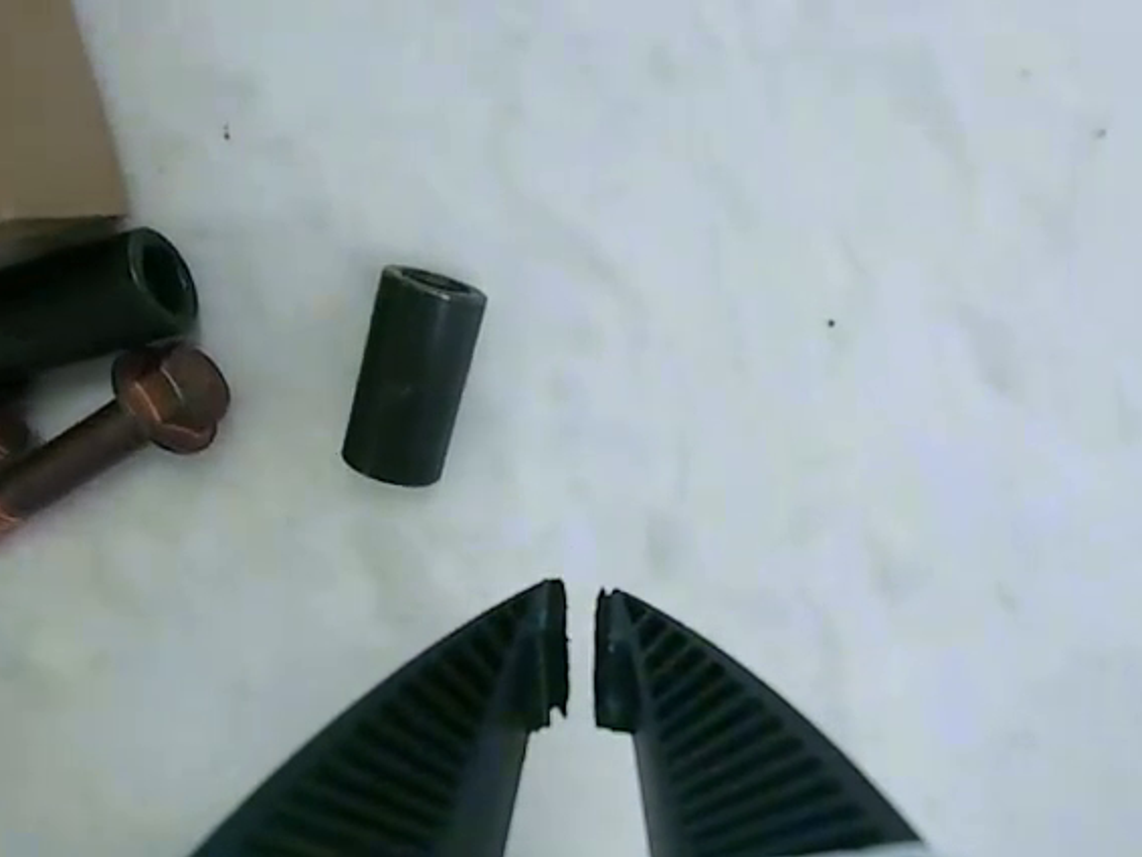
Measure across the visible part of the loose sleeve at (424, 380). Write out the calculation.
Actual size: about 1.7 cm
Edge pixels: (362, 365), (464, 391)
Size in the image = sqrt((464 - 362)^2 + (391 - 365)^2) = 105 px
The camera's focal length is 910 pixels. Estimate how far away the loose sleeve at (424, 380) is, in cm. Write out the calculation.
Distance from the camera = focal length * actual size / size in the image = 910 * 1.7 / 105 = 14.7 cm
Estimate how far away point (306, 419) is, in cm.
16.8
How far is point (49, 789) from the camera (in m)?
0.200
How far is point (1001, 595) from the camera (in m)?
0.173
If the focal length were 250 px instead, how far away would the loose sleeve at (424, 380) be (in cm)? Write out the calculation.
Distance from the camera = focal length * actual size / size in the image = 250 * 1.7 / 105 = 4.0 cm
